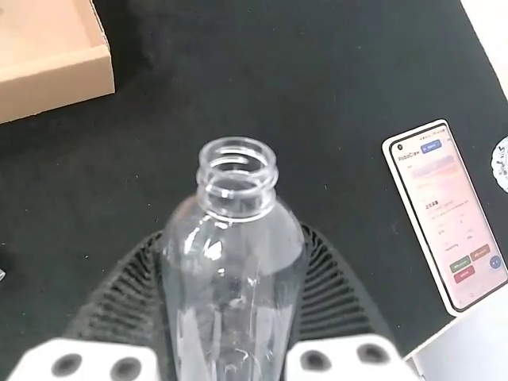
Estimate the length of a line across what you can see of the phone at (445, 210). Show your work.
Physical size ≈ 15.5 cm
Edges: (412, 129), (481, 299)
Apparent size = sqrt((481 - 412)^2 + (299 - 129)^2) = 183 px
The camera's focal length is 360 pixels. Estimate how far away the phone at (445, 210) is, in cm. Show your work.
Distance = focal length * physical size / apparent size = 360 * 15.5 / 183 = 30.5 cm
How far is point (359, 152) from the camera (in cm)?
29.8
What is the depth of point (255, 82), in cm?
28.3
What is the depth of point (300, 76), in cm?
29.5
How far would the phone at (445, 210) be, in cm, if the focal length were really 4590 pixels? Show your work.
Distance = focal length * physical size / apparent size = 4590 * 15.5 / 183 = 388.8 cm
